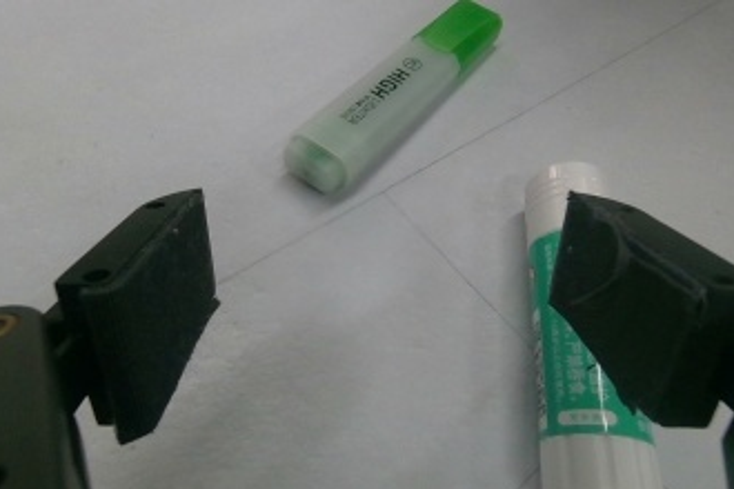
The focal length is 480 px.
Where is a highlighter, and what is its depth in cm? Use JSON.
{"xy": [336, 147], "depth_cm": 15.4}
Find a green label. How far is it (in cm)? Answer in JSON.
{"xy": [581, 407], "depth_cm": 11.1}
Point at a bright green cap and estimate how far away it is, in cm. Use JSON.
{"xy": [461, 34], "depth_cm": 19.3}
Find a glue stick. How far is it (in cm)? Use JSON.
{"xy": [601, 483], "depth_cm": 10.2}
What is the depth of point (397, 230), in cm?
15.8
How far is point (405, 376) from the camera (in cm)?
13.4
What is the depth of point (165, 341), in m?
0.08
